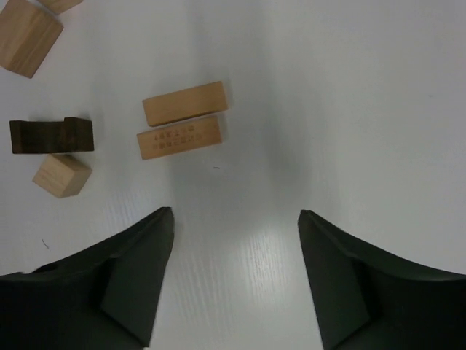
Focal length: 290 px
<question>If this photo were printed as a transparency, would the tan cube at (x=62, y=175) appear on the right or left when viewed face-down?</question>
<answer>right</answer>
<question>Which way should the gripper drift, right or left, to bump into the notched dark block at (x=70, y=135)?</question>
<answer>left</answer>
